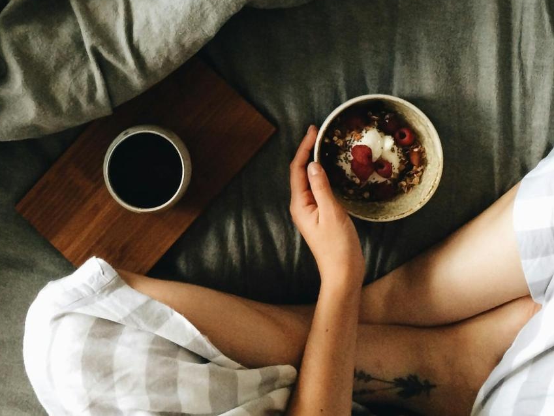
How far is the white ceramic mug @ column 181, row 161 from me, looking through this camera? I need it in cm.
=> 78 cm.
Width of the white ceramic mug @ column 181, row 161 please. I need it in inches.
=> 3 in.
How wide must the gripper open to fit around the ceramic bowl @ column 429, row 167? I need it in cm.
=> 13 cm.
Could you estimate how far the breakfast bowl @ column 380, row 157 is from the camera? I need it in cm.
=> 79 cm.
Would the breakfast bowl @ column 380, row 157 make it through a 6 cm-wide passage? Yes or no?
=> No.
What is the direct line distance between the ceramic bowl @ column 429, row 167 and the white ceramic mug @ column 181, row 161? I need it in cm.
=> 25 cm.
